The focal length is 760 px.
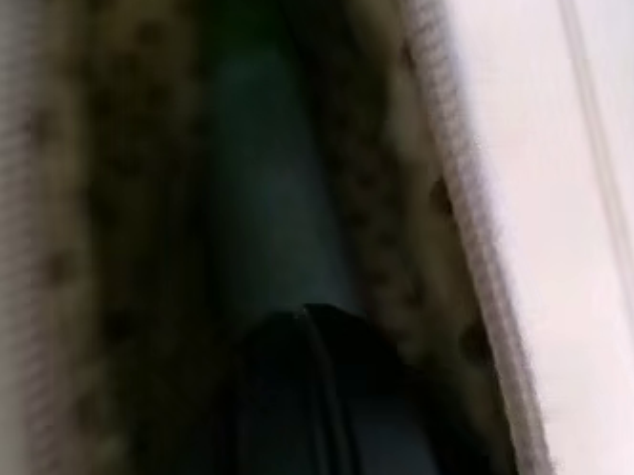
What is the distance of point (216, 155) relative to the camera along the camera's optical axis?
0.120 metres

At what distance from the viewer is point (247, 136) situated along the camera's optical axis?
4.70 inches

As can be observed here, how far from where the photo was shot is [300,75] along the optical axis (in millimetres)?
125

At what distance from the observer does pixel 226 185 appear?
0.118 m

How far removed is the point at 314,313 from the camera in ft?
0.266

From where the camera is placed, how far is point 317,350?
0.074m

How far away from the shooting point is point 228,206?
11.6 centimetres

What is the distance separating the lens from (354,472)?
63 millimetres

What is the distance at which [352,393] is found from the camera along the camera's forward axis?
0.227 feet

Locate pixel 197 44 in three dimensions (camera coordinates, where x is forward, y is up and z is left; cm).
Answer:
(12.9, 3.3, 2.0)
